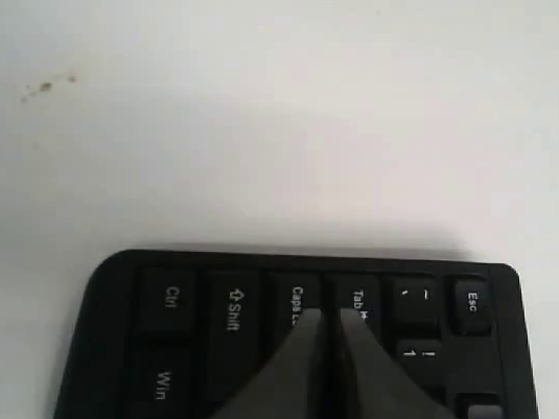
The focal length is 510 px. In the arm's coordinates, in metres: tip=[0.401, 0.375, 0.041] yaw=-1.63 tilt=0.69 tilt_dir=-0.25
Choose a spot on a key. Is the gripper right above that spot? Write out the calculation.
Key: at (234, 354)
Where the gripper would land: (299, 381)
Offset right in the image: about -0.021 m
Offset up in the image: about 0.007 m
Image right, in the arm's axes = (cos(yaw), sin(yaw)) = (cos(-1.63), sin(-1.63)) = (-0.059, -0.998)
Image up, in the arm's axes = (-sin(yaw), cos(yaw)) = (0.998, -0.059)
Move = offset right * image right + offset up * image up = -0.021 * (-0.059, -0.998) + 0.007 * (0.998, -0.059) = (0.008, 0.021) m
Target = tip + move = (0.401, 0.375) + (0.008, 0.021) = (0.409, 0.396) m
Length of the move = sqrt(0.008^2 + 0.021^2) = 0.022 m
Lined up (within 0.02 m)? 0.022 >= 0.02, so no
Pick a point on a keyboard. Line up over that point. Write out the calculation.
Keyboard: at (179, 328)
Where the gripper would land: (299, 381)
Offset right in the image: about -0.038 m
Offset up in the image: about 0.014 m
Image right, in the arm's axes = (cos(yaw), sin(yaw)) = (cos(-1.63), sin(-1.63)) = (-0.059, -0.998)
Image up, in the arm's axes = (-sin(yaw), cos(yaw)) = (0.998, -0.059)
Move = offset right * image right + offset up * image up = -0.038 * (-0.059, -0.998) + 0.014 * (0.998, -0.059) = (0.016, 0.037) m
Target = tip + move = (0.401, 0.375) + (0.016, 0.037) = (0.417, 0.412) m
Length of the move = sqrt(0.016^2 + 0.037^2) = 0.040 m
Lined up to begin with (within 0.02 m)? 0.040 >= 0.02, so no
